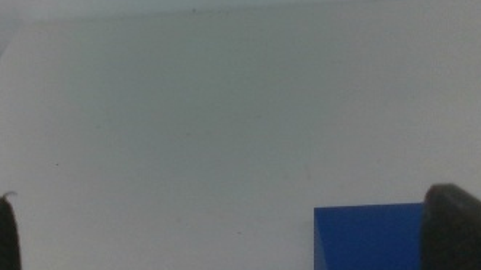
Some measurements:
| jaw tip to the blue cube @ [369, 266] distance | 17.5 cm |
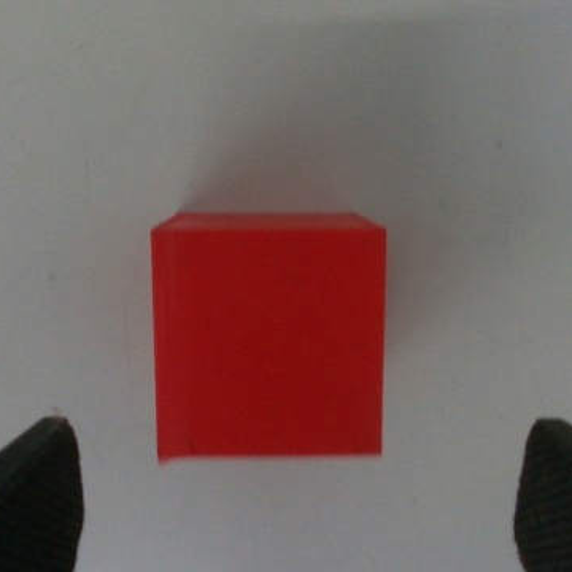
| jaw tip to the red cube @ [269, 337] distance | 3.8 cm |
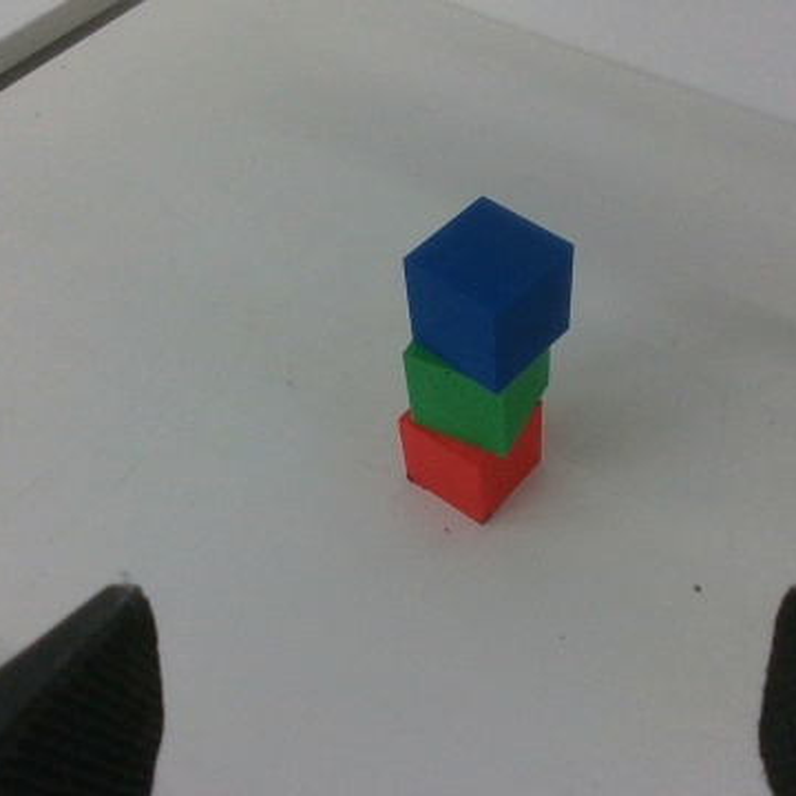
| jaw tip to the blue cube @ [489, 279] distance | 28.1 cm |
